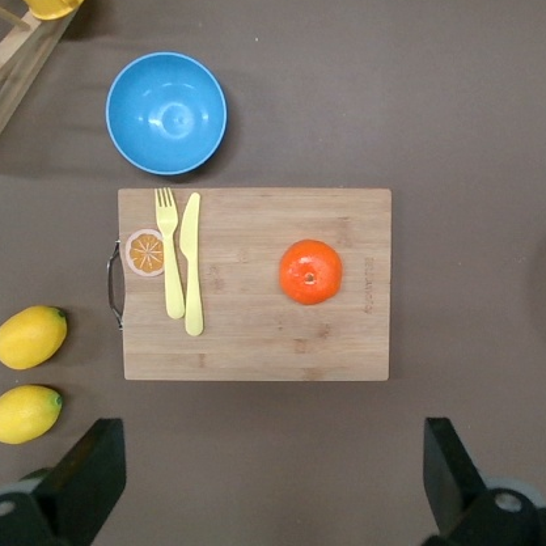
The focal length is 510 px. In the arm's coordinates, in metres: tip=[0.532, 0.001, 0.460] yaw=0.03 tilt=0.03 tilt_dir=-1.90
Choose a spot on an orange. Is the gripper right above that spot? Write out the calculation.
Orange: at (310, 263)
Where the gripper would land: (303, 251)
Error right in the image ≈ 0.009 m
Error up in the image ≈ -0.012 m
Image right, in the arm's axes = (cos(yaw), sin(yaw)) = (cos(0.03), sin(0.03)) = (1.000, 0.030)
Image up, in the arm's axes = (-sin(yaw), cos(yaw)) = (-0.030, 1.000)
Move = error right * image right + error up * image up = 0.009 * (1.000, 0.030) + (-0.012) * (-0.030, 1.000) = (0.009, -0.012) m
New position = tip + move = (0.532, 0.001) + (0.009, -0.012) = (0.541, -0.011) m
Distance to move = sqrt(0.009^2 + (-0.012)^2) = 0.015 m
Lined up (within 0.02 m)? 0.015 < 0.02, so yes
